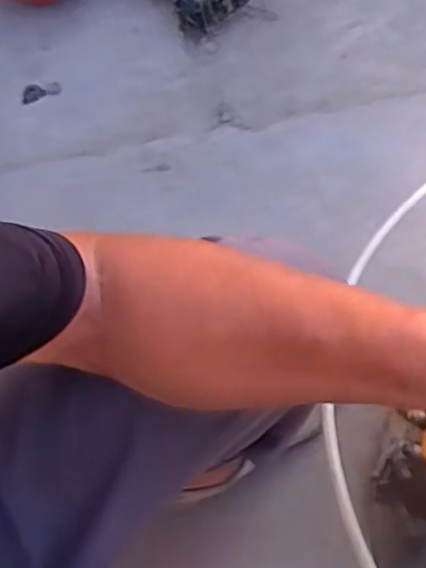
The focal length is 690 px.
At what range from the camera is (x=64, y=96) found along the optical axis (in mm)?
1138

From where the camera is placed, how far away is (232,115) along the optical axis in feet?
3.556

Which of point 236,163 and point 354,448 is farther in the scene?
point 236,163

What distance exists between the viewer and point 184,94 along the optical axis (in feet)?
3.671

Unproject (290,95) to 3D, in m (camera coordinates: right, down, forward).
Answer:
(0.126, -0.306, 1.097)

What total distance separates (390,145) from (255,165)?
20.4cm

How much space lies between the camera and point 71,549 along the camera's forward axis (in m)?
0.517

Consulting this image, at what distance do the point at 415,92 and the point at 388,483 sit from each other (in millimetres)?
690

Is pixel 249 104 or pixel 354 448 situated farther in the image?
pixel 249 104

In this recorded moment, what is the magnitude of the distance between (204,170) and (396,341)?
31.52 inches

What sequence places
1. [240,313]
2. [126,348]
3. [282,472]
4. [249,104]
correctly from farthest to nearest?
[249,104], [282,472], [126,348], [240,313]

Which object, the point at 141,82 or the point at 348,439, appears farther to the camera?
the point at 141,82

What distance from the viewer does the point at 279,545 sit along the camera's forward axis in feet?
2.718

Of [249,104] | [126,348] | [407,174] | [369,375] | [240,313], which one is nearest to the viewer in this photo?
[369,375]

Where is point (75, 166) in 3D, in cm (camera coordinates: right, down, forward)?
(-21.9, -18.8, 109.5)

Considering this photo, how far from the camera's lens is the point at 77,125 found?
1120 mm

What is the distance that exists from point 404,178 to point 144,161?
0.396 m

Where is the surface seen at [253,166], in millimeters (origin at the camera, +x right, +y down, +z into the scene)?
(63, -180, 1046)

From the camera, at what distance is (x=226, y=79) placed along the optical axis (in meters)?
1.121

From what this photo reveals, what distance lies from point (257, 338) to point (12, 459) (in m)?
0.249

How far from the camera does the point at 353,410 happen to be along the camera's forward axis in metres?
0.899

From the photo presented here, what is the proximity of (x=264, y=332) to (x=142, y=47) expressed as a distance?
3.093 ft

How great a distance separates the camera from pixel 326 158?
1021mm
